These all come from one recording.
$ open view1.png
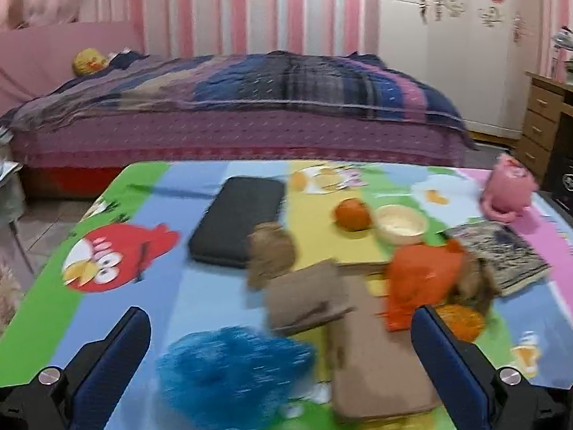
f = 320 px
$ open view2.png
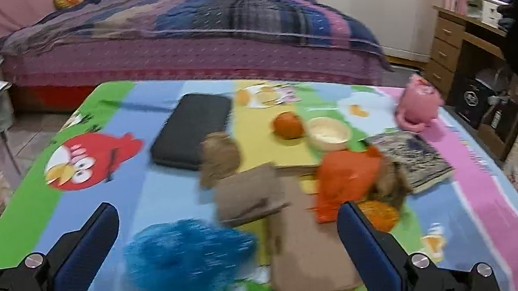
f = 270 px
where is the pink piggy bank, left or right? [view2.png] right
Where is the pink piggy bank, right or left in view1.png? right
